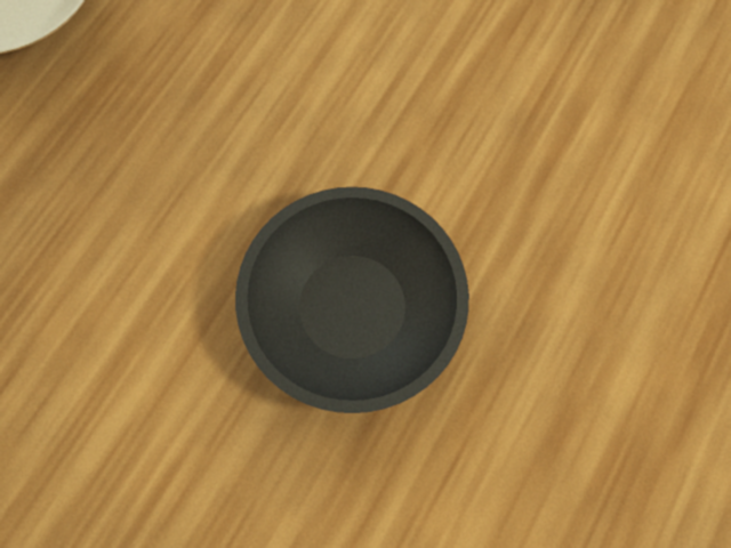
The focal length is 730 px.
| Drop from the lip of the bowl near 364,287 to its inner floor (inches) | 0.6 in |
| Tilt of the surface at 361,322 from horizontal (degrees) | 0° |
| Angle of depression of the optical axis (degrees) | 74° |
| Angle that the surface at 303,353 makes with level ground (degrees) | 38° |
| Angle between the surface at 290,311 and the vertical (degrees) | 53° |
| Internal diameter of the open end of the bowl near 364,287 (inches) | 2.8 in |
